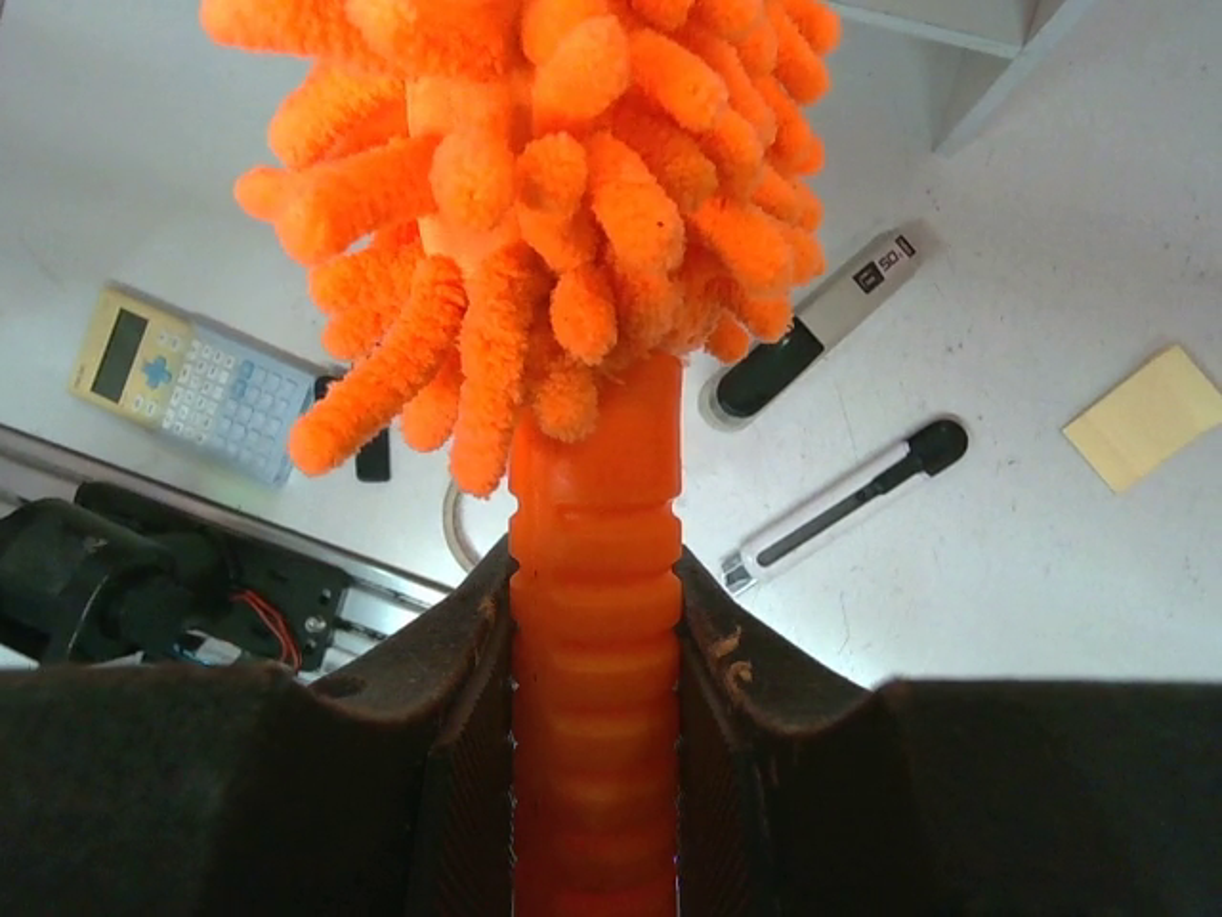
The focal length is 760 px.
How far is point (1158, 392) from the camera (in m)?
0.435
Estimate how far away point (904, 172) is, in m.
0.452
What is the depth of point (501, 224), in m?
0.086
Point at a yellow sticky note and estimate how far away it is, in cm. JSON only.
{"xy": [1142, 417], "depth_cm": 43.8}
